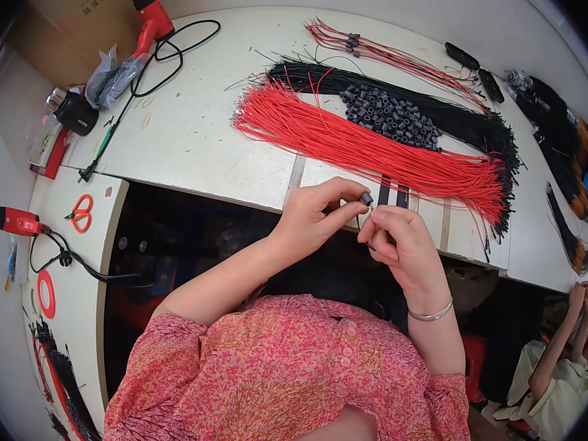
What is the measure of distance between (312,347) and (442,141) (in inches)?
15.23

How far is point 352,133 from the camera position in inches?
12.36

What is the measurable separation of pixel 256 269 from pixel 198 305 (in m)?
0.099

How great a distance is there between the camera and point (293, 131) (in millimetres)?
319

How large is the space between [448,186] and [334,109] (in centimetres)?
22.4

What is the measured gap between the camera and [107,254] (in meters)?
0.327

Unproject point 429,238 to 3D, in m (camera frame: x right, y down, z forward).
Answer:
(0.156, 0.020, 0.225)

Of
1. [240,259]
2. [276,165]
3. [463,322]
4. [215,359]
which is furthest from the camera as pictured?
[463,322]

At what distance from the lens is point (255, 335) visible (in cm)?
22.2

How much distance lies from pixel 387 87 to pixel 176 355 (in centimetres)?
50.9

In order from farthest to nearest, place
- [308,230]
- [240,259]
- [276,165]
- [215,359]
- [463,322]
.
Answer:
[463,322]
[276,165]
[240,259]
[308,230]
[215,359]

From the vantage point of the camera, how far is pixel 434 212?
30.2 cm

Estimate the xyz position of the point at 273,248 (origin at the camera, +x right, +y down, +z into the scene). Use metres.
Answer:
(-0.024, 0.034, 0.270)

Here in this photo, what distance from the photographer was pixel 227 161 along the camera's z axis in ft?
1.085

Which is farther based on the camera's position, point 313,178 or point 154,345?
point 313,178

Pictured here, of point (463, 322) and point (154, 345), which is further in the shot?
point (463, 322)

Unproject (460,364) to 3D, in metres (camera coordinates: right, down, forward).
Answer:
(0.267, 0.223, 0.226)

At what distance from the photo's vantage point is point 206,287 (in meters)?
0.279

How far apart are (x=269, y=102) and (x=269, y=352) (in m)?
0.349

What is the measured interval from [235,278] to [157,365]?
0.151 metres

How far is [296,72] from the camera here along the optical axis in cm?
33.2

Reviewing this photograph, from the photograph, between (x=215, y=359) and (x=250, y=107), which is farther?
(x=250, y=107)

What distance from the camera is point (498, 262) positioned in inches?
10.93
